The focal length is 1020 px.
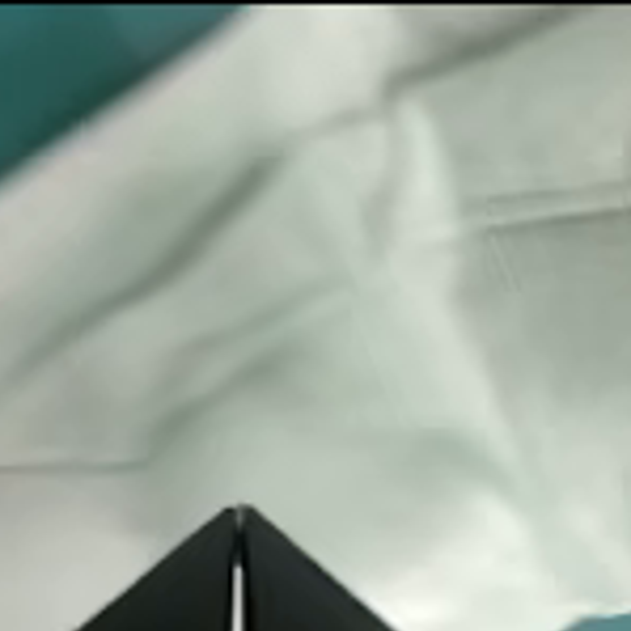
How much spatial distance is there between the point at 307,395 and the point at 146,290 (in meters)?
0.051

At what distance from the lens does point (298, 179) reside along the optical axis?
26.6 cm

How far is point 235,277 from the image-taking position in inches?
10.30

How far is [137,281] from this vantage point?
25.3 centimetres

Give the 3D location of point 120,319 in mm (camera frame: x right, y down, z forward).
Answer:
(-49, 1, 252)

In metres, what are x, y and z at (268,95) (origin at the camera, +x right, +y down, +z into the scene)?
(-0.012, -0.055, 0.257)

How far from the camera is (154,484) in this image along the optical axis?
25.8 cm

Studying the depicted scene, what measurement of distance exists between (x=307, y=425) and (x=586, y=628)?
0.381 ft

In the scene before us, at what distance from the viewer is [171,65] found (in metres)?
0.249

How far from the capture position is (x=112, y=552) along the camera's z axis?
0.255 m

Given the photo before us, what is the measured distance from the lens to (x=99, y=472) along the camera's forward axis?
25.3 cm

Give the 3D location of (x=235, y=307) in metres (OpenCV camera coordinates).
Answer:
(-0.021, -0.002, 0.262)

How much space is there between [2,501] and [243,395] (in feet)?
0.218

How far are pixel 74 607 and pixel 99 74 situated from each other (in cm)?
13.3

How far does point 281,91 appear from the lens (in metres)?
0.259

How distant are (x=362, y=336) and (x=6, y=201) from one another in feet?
0.322

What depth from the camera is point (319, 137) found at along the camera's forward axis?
26.7cm

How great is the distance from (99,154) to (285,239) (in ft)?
0.172
